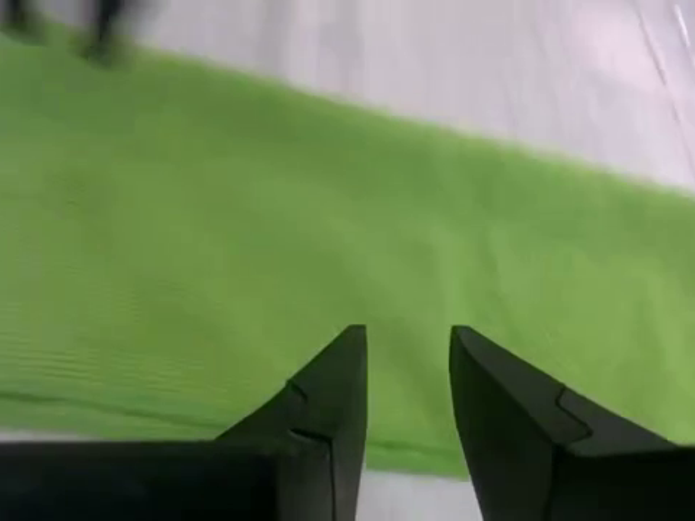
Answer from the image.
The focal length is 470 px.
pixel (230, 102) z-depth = 21.8 centimetres.
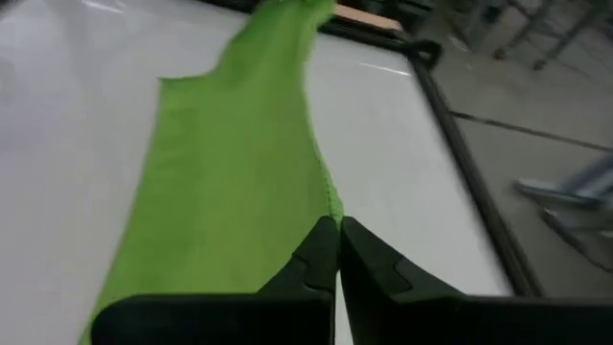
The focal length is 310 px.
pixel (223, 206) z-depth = 33.7 centimetres.
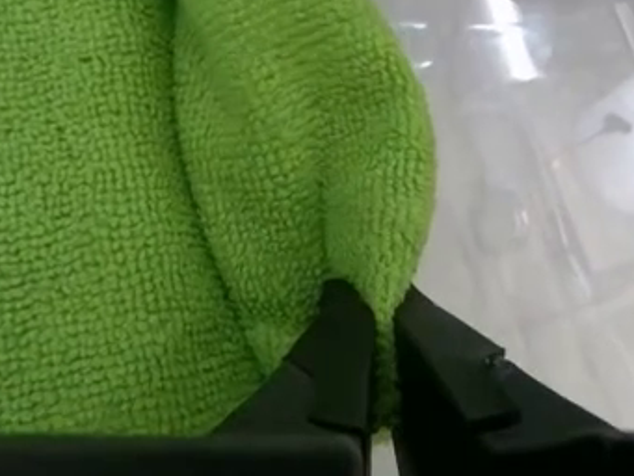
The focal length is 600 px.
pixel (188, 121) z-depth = 12.0 centimetres.
